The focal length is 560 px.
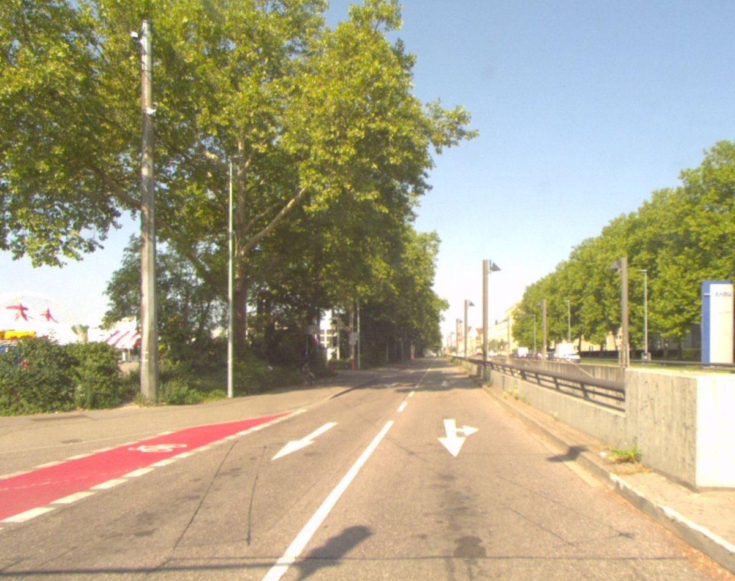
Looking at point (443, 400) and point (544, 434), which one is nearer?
point (544, 434)

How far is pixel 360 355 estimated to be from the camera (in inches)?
2026

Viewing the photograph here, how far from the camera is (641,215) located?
191 feet

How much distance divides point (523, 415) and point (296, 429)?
5.40m

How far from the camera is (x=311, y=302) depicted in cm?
3401

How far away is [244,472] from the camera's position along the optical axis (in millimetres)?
8172

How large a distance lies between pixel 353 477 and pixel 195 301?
593 inches

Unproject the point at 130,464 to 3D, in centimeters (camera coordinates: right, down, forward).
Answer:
(-393, 292, 928)

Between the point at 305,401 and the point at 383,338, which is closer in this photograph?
the point at 305,401

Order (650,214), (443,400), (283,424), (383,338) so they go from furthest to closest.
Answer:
(383,338) → (650,214) → (443,400) → (283,424)

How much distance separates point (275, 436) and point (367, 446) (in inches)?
117

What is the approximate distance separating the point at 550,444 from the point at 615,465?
2741mm

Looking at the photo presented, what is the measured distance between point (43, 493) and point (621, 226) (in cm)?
7469

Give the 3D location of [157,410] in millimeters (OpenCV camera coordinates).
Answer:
(-6195, 3633, 16726)

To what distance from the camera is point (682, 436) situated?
4869 mm

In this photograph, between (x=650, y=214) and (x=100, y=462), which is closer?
(x=100, y=462)

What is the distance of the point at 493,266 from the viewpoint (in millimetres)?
31902

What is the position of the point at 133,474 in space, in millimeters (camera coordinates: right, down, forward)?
(-3471, 2762, 8287)

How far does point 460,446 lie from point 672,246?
53.6 metres

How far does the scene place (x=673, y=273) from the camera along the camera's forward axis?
42.0 meters

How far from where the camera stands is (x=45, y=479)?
8270 millimetres

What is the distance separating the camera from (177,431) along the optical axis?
13219mm

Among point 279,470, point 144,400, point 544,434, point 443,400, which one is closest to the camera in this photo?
point 279,470
